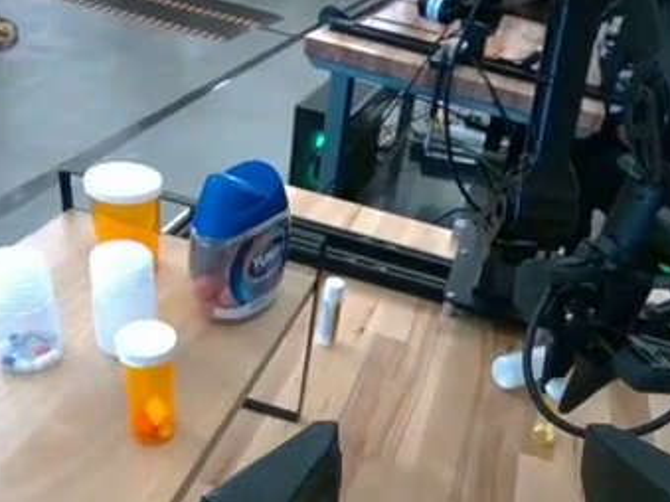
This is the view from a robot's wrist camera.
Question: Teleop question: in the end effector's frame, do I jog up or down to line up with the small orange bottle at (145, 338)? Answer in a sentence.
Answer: It's down in the gripper's frame.

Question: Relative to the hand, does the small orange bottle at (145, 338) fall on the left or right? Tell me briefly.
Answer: Confirmed: left.

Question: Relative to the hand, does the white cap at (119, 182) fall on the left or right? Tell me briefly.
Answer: Confirmed: left.

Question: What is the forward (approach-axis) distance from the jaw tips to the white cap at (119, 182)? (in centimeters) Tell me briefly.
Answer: 31.5 cm more.

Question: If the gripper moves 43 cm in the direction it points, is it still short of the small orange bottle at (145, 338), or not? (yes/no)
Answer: no

